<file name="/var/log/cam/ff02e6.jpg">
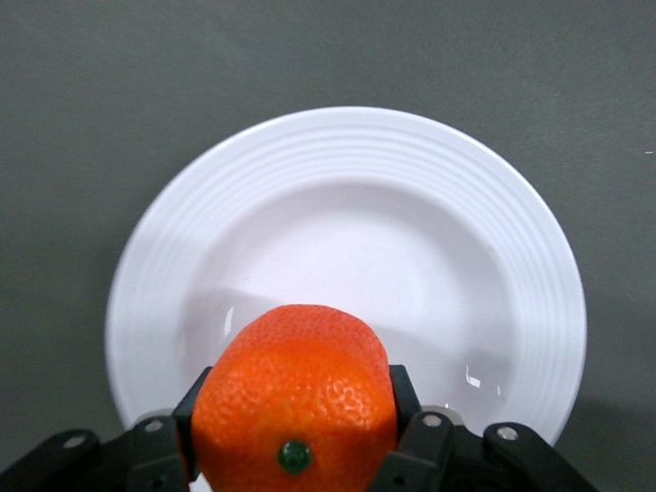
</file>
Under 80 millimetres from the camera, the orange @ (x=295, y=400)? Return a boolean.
False
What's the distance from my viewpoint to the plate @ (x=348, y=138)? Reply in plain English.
Estimated at 169 millimetres.
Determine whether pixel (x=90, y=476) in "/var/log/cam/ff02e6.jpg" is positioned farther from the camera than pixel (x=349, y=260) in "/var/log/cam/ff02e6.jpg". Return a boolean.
False
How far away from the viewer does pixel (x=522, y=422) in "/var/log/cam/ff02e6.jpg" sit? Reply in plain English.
Approximately 197 millimetres.
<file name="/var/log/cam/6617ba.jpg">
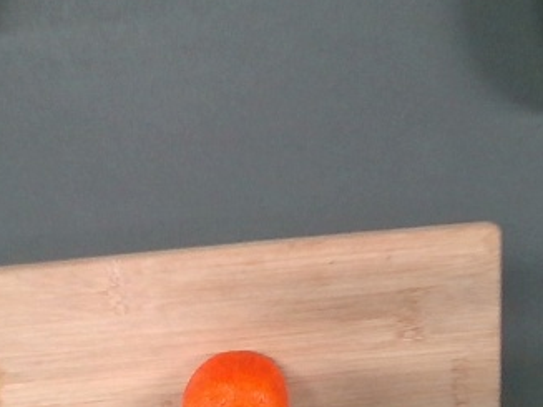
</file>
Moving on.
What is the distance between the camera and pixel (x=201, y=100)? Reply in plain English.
It's about 394 millimetres away.
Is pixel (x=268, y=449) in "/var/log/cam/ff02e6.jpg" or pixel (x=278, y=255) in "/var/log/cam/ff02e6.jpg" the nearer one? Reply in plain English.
Pixel (x=268, y=449) in "/var/log/cam/ff02e6.jpg" is closest.
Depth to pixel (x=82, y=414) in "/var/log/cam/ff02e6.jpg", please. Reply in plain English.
Estimated at 223 millimetres.
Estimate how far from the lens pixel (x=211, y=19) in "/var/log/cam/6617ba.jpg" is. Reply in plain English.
Its depth is about 389 millimetres.
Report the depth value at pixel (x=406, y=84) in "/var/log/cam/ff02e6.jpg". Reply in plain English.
Pixel (x=406, y=84) in "/var/log/cam/ff02e6.jpg" sits about 197 millimetres away.
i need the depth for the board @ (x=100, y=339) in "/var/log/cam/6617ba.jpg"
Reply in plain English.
400 millimetres or so.
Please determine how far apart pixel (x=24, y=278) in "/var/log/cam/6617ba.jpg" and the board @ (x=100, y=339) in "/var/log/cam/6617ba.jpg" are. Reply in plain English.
The distance is about 61 millimetres.
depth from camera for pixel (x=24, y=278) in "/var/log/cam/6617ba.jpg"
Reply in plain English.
392 millimetres or so.
